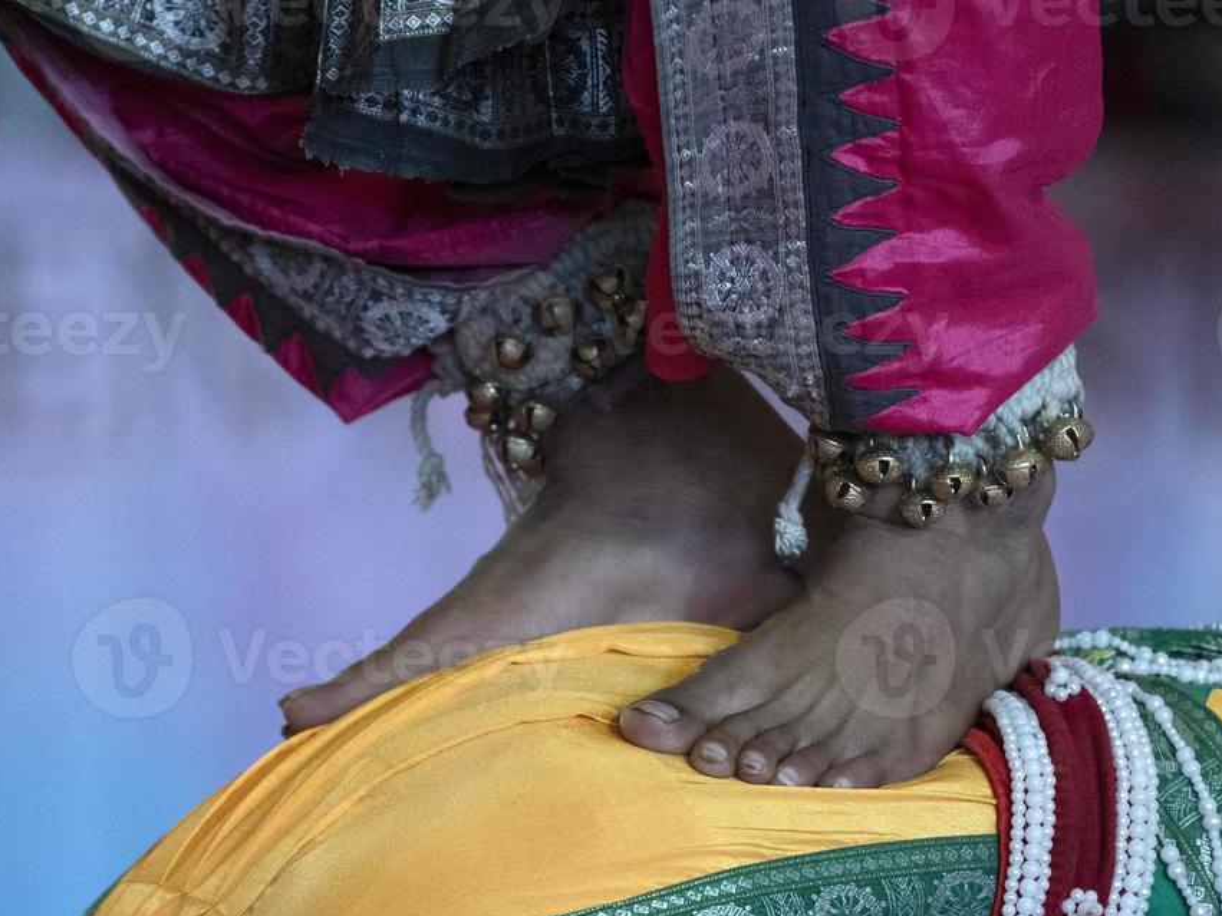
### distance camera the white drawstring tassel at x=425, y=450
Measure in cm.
129.8 centimeters

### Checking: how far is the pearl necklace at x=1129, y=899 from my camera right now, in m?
1.013 meters

